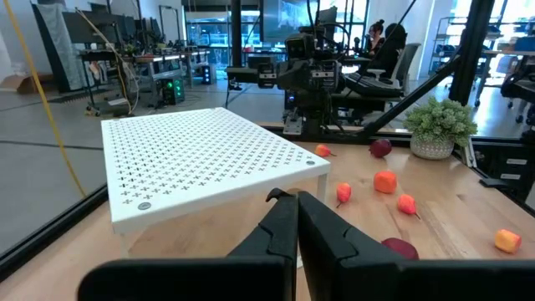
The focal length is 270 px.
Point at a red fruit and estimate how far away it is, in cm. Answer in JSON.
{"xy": [381, 145], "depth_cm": 65.7}
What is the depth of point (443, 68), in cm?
66.4
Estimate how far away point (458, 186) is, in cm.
53.5
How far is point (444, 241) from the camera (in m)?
0.383
